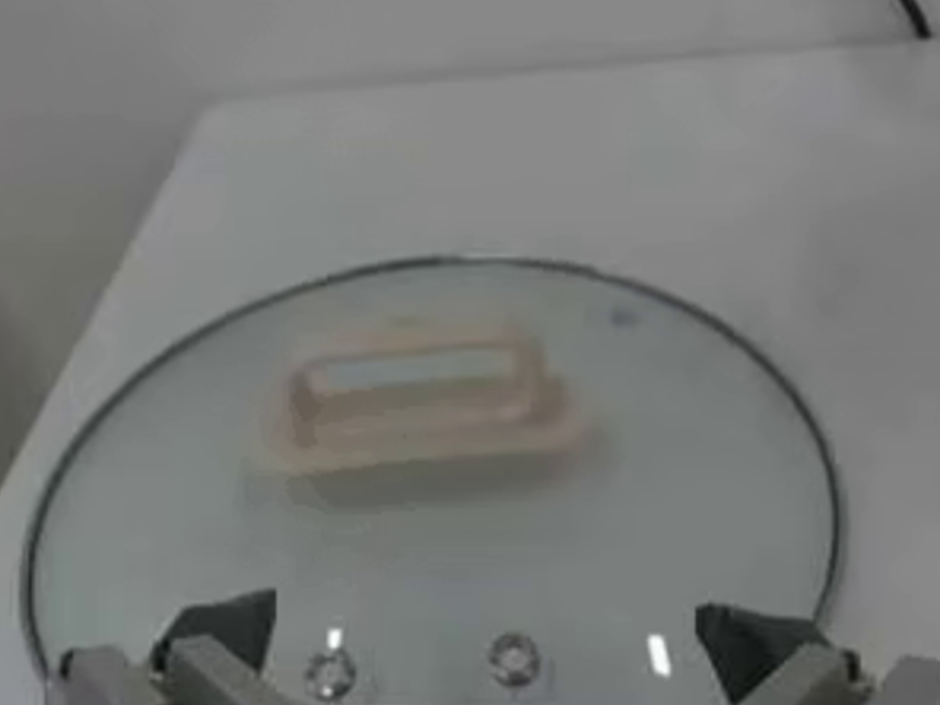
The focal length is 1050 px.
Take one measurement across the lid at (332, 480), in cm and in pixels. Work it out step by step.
True span ≈ 28.3 cm
Opposite edges: (57, 471), (837, 498)
Span in pixels = √((837 - 57)² + (498 - 471)²) = 780 px
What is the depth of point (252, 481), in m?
0.380
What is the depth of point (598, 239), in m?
0.499
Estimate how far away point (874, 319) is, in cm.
43.1
